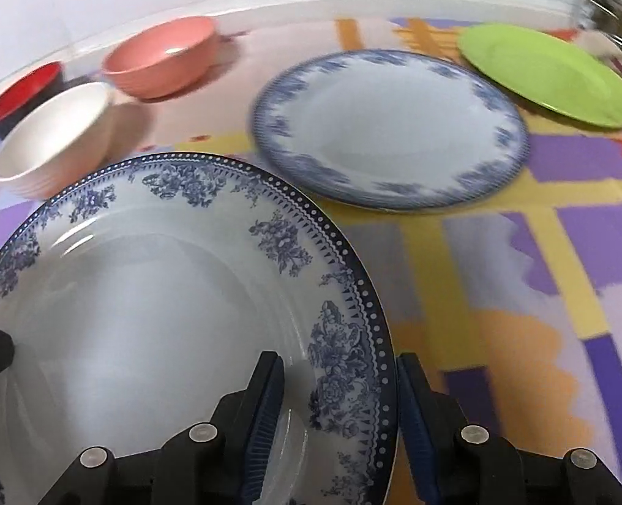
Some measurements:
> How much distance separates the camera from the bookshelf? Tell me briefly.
I'd need a view that shows the bookshelf, and this one doesn't.
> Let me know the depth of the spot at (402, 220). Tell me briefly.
About 21.6 cm.
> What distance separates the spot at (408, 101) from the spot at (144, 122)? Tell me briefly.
It's about 23.4 cm.
